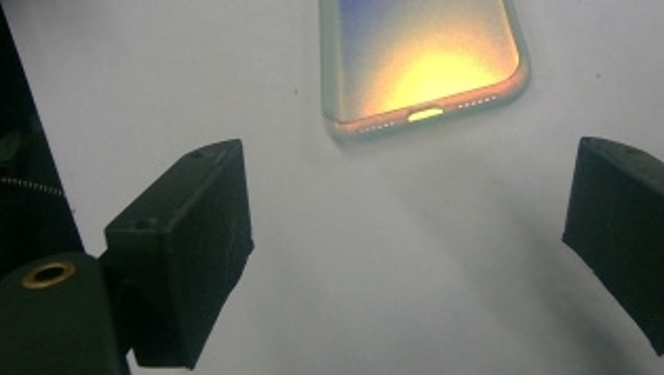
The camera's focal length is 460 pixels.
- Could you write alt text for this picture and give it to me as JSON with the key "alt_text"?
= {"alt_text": "A phone case with a glowing yellow, orange and blue look lies on a pale surface, with two dark gripper jaws in the foreground."}
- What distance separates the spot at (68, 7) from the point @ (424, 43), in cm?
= 24.9
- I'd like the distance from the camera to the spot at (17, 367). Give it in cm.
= 5.6
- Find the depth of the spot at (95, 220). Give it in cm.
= 21.5
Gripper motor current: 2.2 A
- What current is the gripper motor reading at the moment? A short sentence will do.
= The gripper motor current reads 2.2 A.
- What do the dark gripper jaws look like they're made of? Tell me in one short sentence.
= They look like they're made of black plastic.
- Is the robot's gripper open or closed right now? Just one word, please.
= Open
